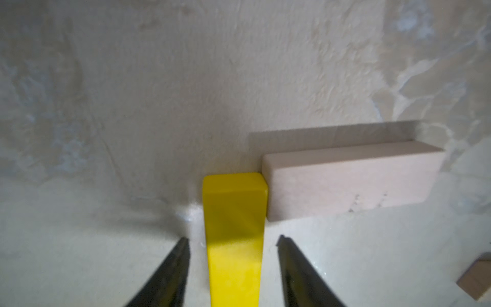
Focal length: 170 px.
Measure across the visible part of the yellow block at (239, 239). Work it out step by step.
True size ≈ 2.8 cm
Opposite edges: (206, 239), (263, 239)
Size in the image = 263 − 206 = 57 px
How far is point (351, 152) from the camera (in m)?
0.09
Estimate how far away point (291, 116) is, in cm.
8.4
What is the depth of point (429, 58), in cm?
8.3
